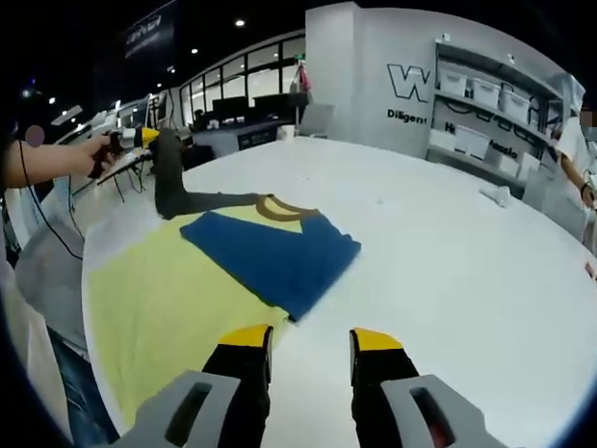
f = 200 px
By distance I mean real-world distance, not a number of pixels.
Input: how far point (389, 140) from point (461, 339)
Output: ~2.63 m
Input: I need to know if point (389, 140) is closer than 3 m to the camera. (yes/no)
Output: yes
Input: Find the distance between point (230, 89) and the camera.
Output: ~3.98 m
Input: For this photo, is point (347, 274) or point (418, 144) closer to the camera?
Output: point (347, 274)
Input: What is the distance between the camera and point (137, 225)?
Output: ~0.39 m
